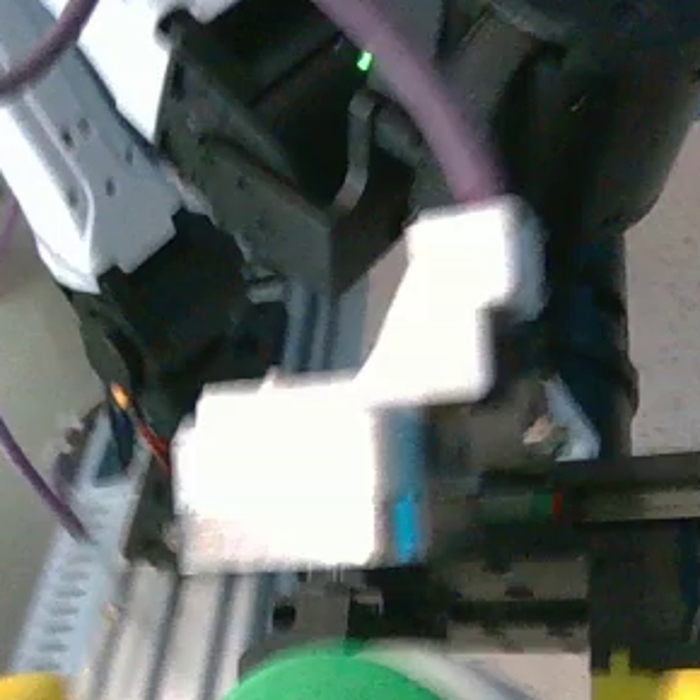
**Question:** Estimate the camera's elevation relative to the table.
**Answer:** 401 mm

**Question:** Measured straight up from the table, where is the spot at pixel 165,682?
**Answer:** 0 mm

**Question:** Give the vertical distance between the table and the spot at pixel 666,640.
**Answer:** 237 mm

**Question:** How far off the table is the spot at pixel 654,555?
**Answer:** 238 mm

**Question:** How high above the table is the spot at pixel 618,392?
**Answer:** 227 mm

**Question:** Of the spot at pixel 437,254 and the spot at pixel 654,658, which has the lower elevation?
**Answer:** the spot at pixel 654,658

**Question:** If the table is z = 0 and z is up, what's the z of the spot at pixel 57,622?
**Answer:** 0 mm

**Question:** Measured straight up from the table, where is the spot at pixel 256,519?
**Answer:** 290 mm

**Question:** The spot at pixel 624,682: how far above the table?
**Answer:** 234 mm

